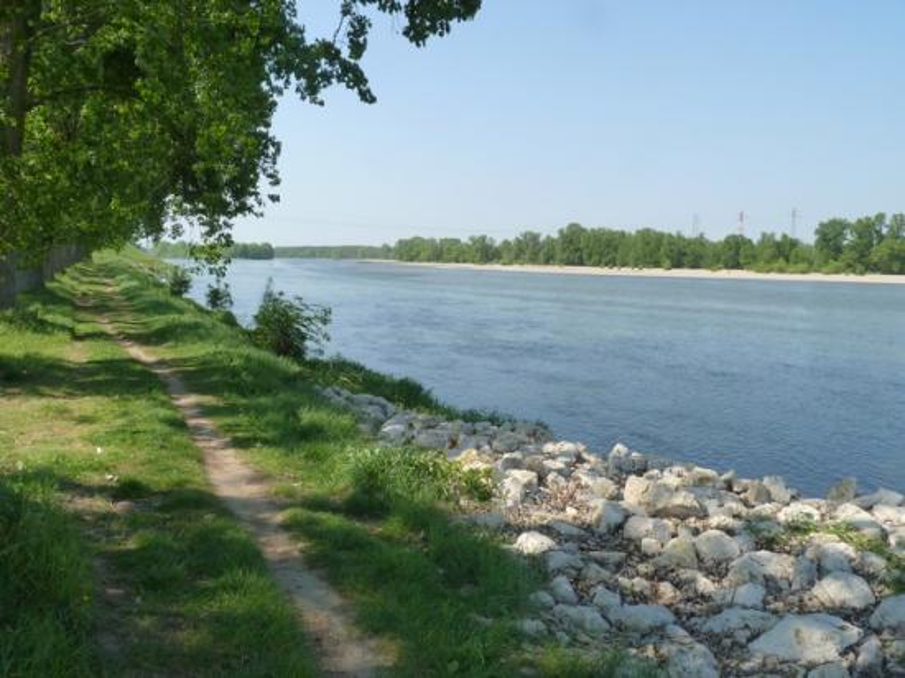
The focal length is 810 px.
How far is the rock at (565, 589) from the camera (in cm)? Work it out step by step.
Edge pixels: (558, 575), (573, 604)
Physical size ≈ 28.6 cm
Apparent size = √((573 − 558)² + (604 − 575)²) = 33 px
Distance = focal length × physical size / apparent size = 810 × 28.6 / 33 = 702.0 cm
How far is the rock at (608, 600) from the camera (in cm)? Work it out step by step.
Edge pixels: (591, 592), (620, 607)
Physical size ≈ 28.0 cm
Apparent size = √((620 − 591)² + (607 − 592)²) = 33 px
Distance = focal length × physical size / apparent size = 810 × 28.0 / 33 = 687.3 cm
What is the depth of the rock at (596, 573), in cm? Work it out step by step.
Edge pixels: (580, 574), (611, 574)
Physical size ≈ 28.8 cm
Apparent size = 611 − 580 = 31 px
Distance = focal length × physical size / apparent size = 810 × 28.8 / 31 = 752.5 cm
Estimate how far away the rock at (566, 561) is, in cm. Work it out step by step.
Edge pixels: (544, 563), (581, 560)
Physical size ≈ 34.9 cm
Apparent size = √((581 − 544)² + (563 − 560)²) = 37 px
Distance = focal length × physical size / apparent size = 810 × 34.9 / 37 = 764.0 cm
